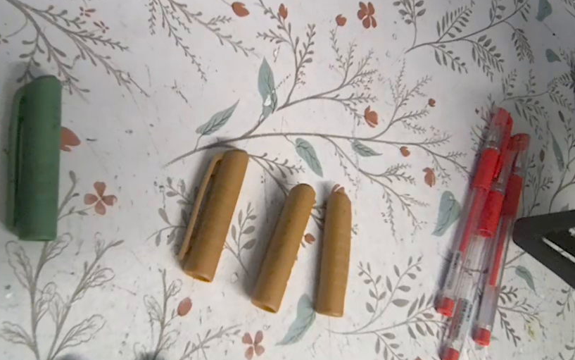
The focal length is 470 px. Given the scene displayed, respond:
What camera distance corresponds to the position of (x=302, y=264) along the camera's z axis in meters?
0.24

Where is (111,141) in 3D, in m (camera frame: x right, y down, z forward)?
(-0.073, -0.014, 0.188)

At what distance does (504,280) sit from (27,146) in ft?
1.00

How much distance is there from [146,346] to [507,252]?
9.70 inches

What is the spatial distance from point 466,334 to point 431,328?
3.2 cm

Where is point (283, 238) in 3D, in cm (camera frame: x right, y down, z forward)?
(-0.3, 2.5, 21.7)

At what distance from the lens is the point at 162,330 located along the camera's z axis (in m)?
0.19

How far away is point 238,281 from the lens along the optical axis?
0.703ft

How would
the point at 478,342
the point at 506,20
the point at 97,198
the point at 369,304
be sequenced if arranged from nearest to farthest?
the point at 97,198
the point at 369,304
the point at 478,342
the point at 506,20

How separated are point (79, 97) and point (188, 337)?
103 millimetres

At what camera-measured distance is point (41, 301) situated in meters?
0.16

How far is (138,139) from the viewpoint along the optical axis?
0.20 m

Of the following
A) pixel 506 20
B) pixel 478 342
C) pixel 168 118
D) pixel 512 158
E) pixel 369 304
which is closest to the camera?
pixel 168 118

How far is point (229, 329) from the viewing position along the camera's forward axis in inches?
8.16

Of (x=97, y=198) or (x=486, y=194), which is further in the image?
(x=486, y=194)

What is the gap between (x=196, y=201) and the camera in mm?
202

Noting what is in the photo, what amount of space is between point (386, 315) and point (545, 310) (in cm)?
15.8

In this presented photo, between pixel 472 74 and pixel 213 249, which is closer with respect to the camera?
pixel 213 249

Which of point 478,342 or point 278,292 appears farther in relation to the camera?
point 478,342

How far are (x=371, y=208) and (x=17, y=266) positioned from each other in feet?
0.60

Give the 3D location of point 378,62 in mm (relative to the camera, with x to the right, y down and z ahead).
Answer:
(52, -65, 296)

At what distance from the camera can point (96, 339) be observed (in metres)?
0.17

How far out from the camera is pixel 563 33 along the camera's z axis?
1.460 feet
